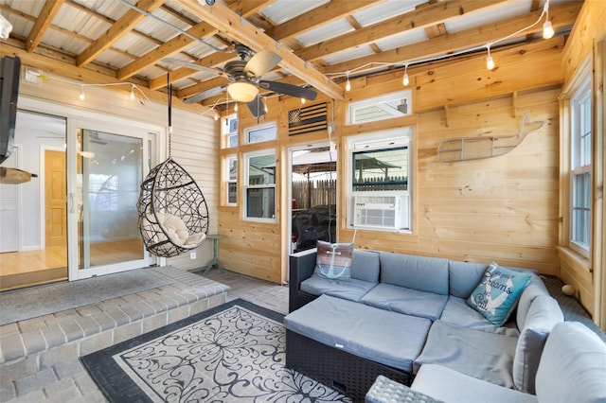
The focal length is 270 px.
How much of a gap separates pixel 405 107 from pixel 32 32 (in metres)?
4.16

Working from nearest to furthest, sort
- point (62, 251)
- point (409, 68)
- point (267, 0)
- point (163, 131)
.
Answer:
point (267, 0), point (409, 68), point (163, 131), point (62, 251)

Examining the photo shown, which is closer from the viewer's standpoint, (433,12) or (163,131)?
(433,12)

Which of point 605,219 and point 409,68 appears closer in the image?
point 605,219

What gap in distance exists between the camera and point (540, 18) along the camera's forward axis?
7.18 feet

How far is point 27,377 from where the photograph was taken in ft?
6.63

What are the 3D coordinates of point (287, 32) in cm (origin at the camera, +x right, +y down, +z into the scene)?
(-15, -163, 260)

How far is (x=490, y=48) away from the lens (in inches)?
109

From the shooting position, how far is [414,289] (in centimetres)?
264

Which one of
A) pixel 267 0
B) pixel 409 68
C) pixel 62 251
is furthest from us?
pixel 62 251

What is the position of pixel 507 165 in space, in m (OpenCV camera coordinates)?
(2.02, -0.36, 2.66)

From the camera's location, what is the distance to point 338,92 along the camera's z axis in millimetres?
3629

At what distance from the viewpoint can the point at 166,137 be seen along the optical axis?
4.48m

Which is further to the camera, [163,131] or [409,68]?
[163,131]

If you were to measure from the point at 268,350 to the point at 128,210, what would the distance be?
319 cm

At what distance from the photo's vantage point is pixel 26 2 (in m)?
2.41

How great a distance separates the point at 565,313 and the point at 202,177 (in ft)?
16.4

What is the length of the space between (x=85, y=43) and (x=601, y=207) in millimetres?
4956

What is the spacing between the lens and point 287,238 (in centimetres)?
436

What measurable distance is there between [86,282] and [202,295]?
1.61 m

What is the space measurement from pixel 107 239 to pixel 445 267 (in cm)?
445

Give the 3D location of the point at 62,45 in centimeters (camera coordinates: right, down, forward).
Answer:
(-291, -189, 326)

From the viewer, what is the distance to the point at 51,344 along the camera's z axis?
7.06 ft
